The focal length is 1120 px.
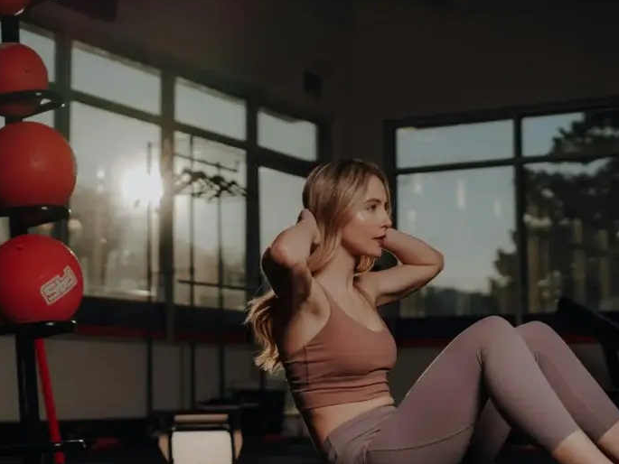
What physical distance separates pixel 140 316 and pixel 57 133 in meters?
3.78

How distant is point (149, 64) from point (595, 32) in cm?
371

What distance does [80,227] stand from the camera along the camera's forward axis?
22.7 feet

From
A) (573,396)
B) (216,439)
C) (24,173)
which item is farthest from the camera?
(216,439)

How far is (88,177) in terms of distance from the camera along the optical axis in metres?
7.01

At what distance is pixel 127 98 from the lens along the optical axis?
751 cm

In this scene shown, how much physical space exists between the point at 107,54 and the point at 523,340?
5.57 meters

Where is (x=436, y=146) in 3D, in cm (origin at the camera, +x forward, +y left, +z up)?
(975, -110, 74)

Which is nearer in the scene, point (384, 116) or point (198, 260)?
point (198, 260)

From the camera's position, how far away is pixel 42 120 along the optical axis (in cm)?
656

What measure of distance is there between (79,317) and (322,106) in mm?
3596

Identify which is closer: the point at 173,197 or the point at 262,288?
the point at 262,288

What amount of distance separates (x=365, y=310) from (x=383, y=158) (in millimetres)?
7478

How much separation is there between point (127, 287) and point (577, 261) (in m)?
3.74

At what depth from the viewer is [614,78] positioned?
9.01 meters

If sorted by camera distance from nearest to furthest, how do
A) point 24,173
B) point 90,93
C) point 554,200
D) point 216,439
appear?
point 24,173 < point 216,439 < point 90,93 < point 554,200

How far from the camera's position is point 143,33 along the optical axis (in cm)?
754

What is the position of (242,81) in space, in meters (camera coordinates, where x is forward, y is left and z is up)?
(8.61, 0.51, 1.15)

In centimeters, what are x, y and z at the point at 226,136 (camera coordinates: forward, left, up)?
(853, 63, 72)

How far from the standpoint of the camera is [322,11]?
972 centimetres

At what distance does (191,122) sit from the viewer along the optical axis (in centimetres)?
817

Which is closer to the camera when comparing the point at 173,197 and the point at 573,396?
the point at 573,396

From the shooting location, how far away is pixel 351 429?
7.75ft
